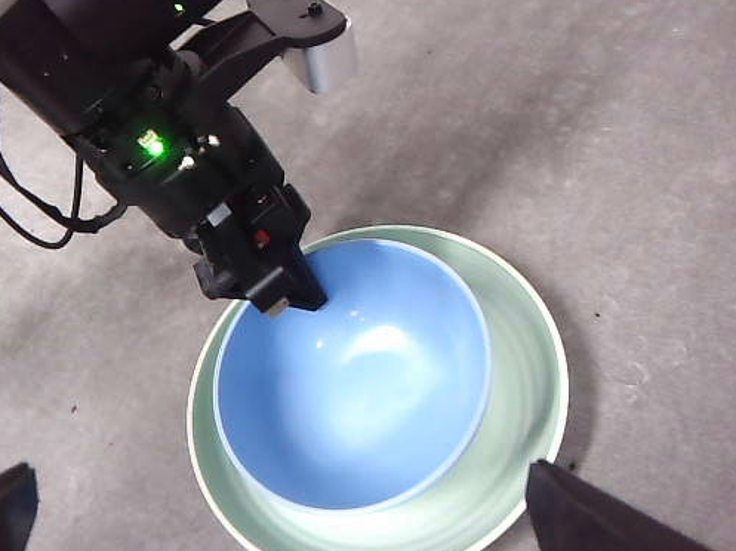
(1) does the gripper need to shift left to line up with the bowl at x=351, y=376
Solution: No
(2) Determine the axial distance between the fingertips and the bowl. (Unit: centimetres) Don't use digits.
Solution: Twenty-four centimetres
